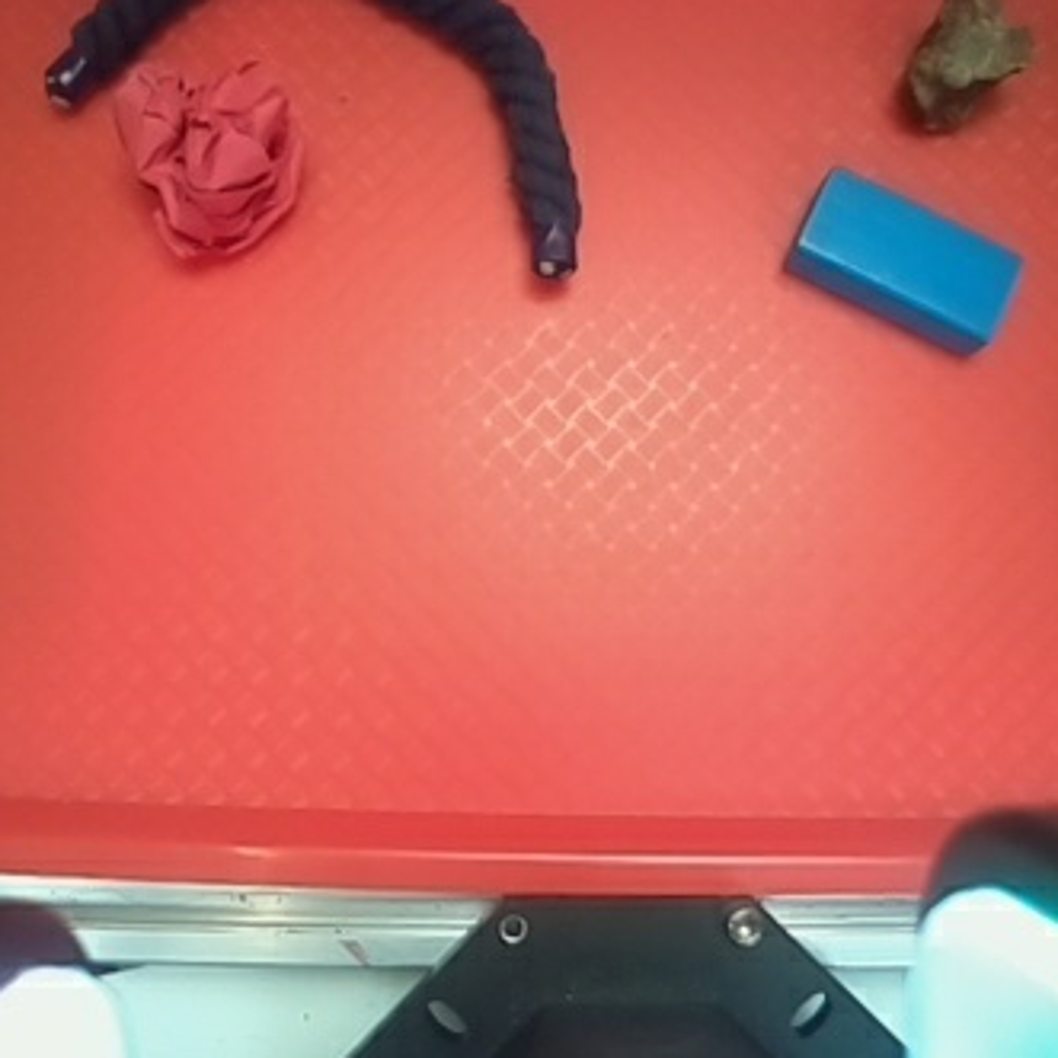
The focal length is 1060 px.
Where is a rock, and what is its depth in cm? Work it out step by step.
Position in the image: (963, 52)
Edges: (905, 97), (1005, 7)
Apparent size = √((1005 - 905)² + (97 - 7)²) = 135 px
Actual size ≈ 3.7 cm
Distance from the camera = focal length × actual size / apparent size = 1060 × 3.7 / 135 = 29.1 cm
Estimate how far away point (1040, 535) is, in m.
0.303
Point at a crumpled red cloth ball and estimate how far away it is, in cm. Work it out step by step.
Position in the image: (212, 155)
Edges: (198, 78), (228, 258)
Apparent size = √((228 - 198)² + (258 - 78)²) = 182 px
Actual size ≈ 5.0 cm
Distance from the camera = focal length × actual size / apparent size = 1060 × 5.0 / 182 = 29.1 cm
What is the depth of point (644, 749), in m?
0.295
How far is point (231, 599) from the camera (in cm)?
30.0
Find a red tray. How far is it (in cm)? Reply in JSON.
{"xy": [522, 596], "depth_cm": 30.0}
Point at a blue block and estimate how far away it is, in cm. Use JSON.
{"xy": [909, 263], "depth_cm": 29.9}
